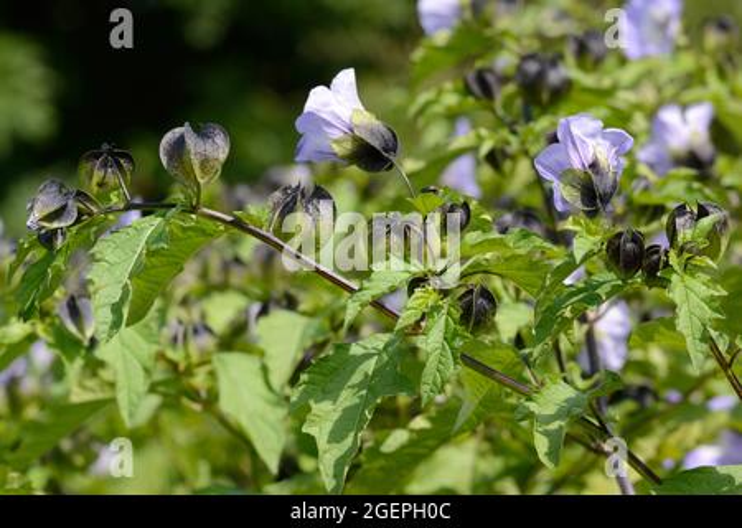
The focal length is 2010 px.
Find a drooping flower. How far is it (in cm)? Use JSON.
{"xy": [343, 129], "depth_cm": 77.7}
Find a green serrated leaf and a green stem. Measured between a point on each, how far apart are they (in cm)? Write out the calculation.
Green serrated leaf: pixel (347, 400), depth ≈ 73.2 cm
Green stem: pixel (378, 307), depth ≈ 74.5 cm
Offset across the image ≈ 3.5 cm
Depth offset = 74.5 - 73.2 = 1.3 cm
Straight-line distance = sqrt(offset across the image^2 + depth offset^2) = sqrt(3.5^2 + 1.3^2) = 3.7 cm
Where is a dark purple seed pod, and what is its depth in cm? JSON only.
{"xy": [625, 253], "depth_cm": 71.2}
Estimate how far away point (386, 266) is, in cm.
72.3
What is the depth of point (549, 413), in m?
0.72
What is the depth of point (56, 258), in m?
0.73
